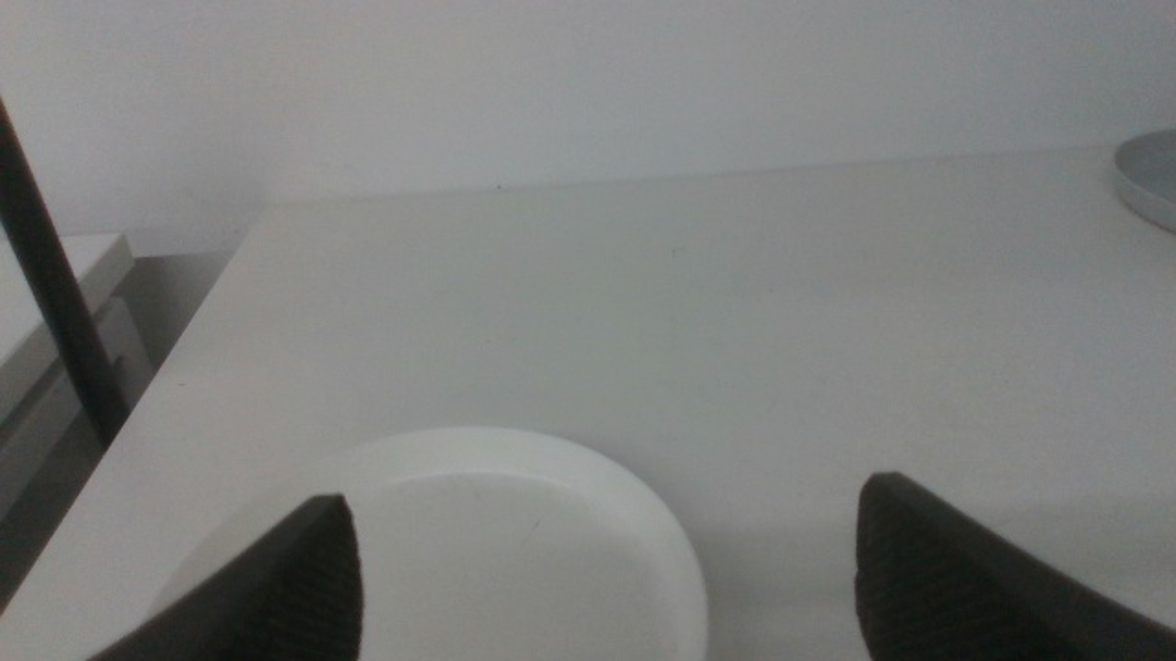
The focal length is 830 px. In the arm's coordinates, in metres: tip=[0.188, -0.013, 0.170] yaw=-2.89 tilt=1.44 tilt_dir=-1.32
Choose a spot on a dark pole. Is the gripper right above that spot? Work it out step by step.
Dark pole: at (57, 274)
Where the gripper would land: below the picture
Offset right in the picture: about -0.249 m
Offset up in the picture: about 0.263 m
Picture right, in the arm's axes = (cos(yaw), sin(yaw)) = (cos(-2.89), sin(-2.89)) = (-0.969, -0.249)
Picture up, in the arm's axes = (-sin(yaw), cos(yaw)) = (0.249, -0.969)
Move = offset right * picture right + offset up * picture up = -0.249 * (-0.969, -0.249) + 0.263 * (0.249, -0.969) = (0.307, -0.193) m
Goal = tip + move = (0.188, -0.013) + (0.307, -0.193) = (0.495, -0.206) m
Distance to move = sqrt(0.307^2 + (-0.193)^2) = 0.363 m
Lined up (within 0.02 m)? 0.363 >= 0.02, so no
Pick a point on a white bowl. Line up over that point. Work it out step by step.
White bowl: at (489, 551)
Where the gripper would land: below the picture
Offset right in the picture: about -0.048 m
Offset up in the picture: about 0.142 m
Picture right, in the arm's axes = (cos(yaw), sin(yaw)) = (cos(-2.89), sin(-2.89)) = (-0.969, -0.249)
Picture up, in the arm's axes = (-sin(yaw), cos(yaw)) = (0.249, -0.969)
Move = offset right * picture right + offset up * picture up = -0.048 * (-0.969, -0.249) + 0.142 * (0.249, -0.969) = (0.082, -0.126) m
Goal = tip + move = (0.188, -0.013) + (0.082, -0.126) = (0.270, -0.139) m
Distance to move = sqrt(0.082^2 + (-0.126)^2) = 0.150 m
Lined up before moving (within 0.02 m)? 0.150 >= 0.02, so no
